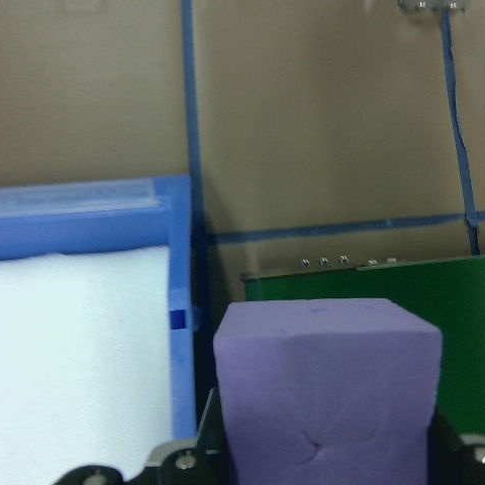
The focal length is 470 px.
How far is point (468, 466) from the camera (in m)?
0.113
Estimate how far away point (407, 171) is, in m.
0.423
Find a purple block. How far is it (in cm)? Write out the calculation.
Location: (326, 383)
Edges: (219, 391), (437, 391)
Size in pixels = 437 − 219 = 218 px
True size ≈ 6.7 cm
Depth = focal length × true size ÷ size in pixels = 470 × 6.7 ÷ 218 = 14.4 cm
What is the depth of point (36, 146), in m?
0.390
